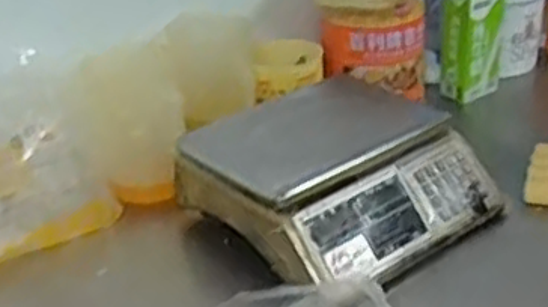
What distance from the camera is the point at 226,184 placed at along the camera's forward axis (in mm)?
1118

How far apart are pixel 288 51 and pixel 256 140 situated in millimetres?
275

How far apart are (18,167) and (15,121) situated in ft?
0.241

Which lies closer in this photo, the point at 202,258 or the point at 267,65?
the point at 202,258

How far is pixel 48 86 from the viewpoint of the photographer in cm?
126.6

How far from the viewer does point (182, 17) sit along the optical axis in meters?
1.306

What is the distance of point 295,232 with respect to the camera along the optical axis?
3.426 ft

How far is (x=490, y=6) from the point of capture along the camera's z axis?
1.438 meters

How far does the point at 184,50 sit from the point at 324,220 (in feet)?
1.260

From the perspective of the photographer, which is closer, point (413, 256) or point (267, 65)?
point (413, 256)

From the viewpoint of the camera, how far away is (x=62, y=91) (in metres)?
1.219

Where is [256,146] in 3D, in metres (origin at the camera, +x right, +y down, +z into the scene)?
(-0.021, -0.008, 1.160)

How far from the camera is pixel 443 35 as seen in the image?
1.542 meters

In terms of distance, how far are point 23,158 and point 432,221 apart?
20.67 inches

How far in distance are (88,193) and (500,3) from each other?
73.3 centimetres

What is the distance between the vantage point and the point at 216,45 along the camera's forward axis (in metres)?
1.331

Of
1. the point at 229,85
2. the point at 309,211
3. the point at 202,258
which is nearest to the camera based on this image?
the point at 309,211

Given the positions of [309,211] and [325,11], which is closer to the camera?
[309,211]

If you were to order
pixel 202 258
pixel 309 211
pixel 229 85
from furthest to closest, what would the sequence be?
pixel 229 85 → pixel 202 258 → pixel 309 211

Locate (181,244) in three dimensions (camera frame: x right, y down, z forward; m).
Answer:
(-0.129, 0.130, 1.267)

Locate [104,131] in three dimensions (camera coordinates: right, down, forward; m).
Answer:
(-0.230, -0.029, 1.255)

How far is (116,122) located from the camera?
126.0 centimetres

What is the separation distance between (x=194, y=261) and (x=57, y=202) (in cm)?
19.6
